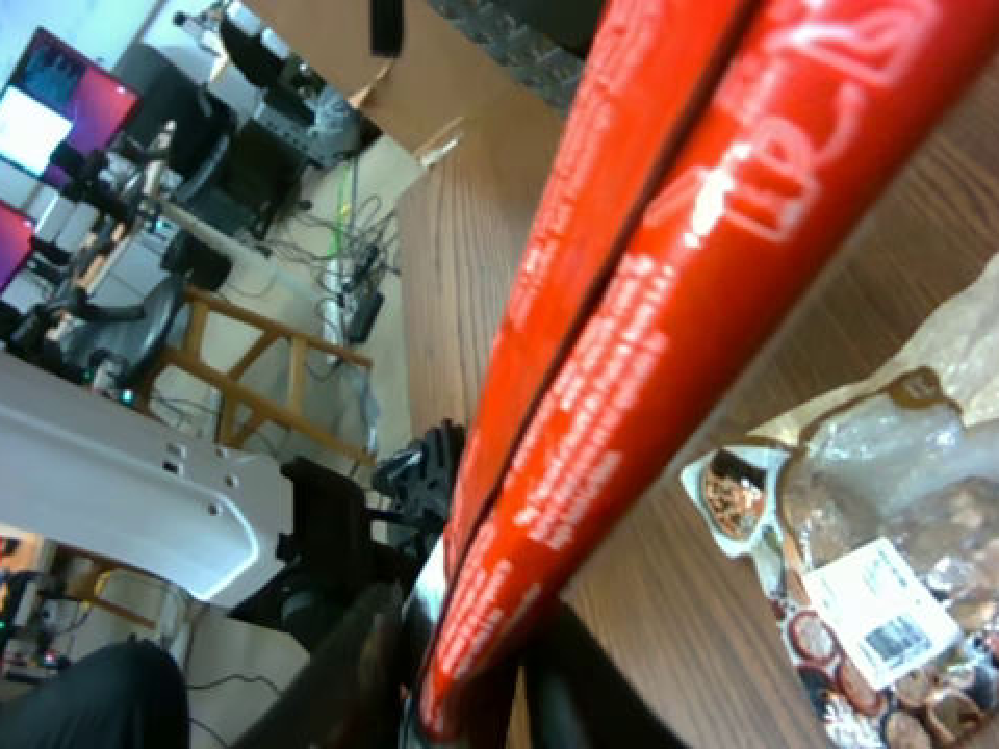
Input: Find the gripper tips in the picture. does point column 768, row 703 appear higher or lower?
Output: lower
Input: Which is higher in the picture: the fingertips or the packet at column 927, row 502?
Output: the packet at column 927, row 502
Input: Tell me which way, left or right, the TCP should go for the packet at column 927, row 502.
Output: right
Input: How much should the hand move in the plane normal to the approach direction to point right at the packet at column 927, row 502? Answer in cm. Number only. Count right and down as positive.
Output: (18.7, 9.2)
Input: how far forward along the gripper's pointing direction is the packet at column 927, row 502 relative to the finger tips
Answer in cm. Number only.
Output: 15.8
